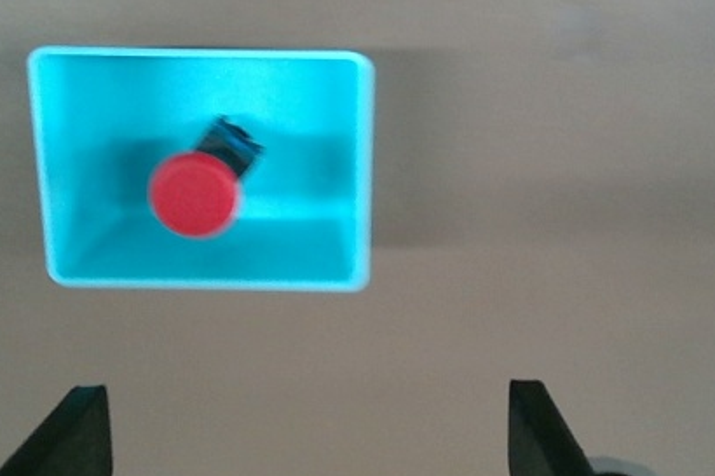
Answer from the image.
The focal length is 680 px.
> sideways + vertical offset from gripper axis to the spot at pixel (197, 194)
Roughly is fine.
Shift 57 mm left and 30 mm up.
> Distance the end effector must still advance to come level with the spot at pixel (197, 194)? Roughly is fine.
That'd be 125 mm.
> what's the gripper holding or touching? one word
Nothing
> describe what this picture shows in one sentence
A wrist camera view looking down at a blue rectangular bin on a plain brownish-grey surface, with a round red object and a small dark object inside it and two black gripper fingers at the bottom edge.
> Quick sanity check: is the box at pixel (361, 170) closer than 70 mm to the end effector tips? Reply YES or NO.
NO
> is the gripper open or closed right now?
It's open
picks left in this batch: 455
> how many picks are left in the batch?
455 picks
